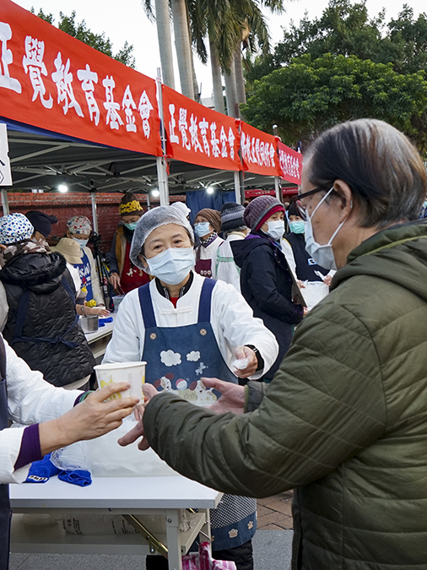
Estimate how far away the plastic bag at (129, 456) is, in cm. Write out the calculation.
Edge pixels: (91, 472), (177, 472)
Actual size: about 33.9 cm
Size in pixels = 177 - 91 = 86 px
Focal length: about 700 px
Depth = focal length * actual size / size in pixels = 700 * 33.9 / 86 = 275.9 cm
